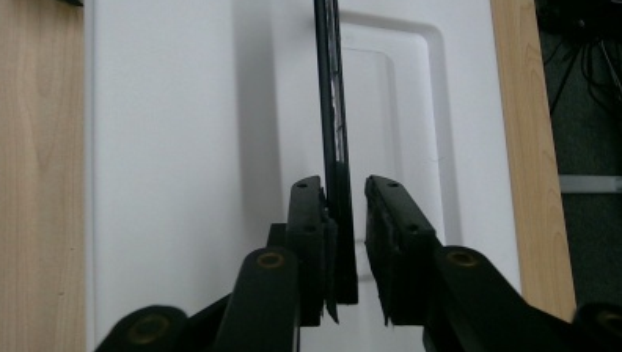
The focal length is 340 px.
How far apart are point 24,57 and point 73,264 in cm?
14.1

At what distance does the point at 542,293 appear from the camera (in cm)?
34.8

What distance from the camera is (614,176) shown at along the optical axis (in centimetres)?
127.1

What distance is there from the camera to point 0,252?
0.701 ft

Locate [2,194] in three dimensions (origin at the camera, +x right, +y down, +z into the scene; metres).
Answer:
(-0.195, 0.011, 0.217)

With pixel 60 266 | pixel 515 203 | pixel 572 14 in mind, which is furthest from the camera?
pixel 572 14

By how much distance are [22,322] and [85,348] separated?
4.0cm

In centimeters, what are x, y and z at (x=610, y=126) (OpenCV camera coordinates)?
(116.6, -19.3, 130.8)

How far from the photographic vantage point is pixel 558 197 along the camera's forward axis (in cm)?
36.6

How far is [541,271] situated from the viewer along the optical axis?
1.150 ft

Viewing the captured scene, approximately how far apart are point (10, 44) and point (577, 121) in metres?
1.577

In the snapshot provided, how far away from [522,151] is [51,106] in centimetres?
41.8

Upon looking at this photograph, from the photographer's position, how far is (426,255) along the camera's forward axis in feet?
0.240

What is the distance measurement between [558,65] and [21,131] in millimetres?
1555

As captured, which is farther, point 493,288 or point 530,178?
point 530,178

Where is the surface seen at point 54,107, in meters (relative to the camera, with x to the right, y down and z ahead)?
(-0.172, -0.046, 0.230)

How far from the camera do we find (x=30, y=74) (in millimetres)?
228

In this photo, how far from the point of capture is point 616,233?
1.266 m

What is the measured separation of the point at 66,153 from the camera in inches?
9.05

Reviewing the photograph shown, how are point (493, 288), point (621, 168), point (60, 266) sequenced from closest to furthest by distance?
point (493, 288) → point (60, 266) → point (621, 168)

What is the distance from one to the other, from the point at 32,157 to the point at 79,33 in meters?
0.092

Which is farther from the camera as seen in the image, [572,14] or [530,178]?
[572,14]

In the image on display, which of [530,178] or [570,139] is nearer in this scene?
[530,178]
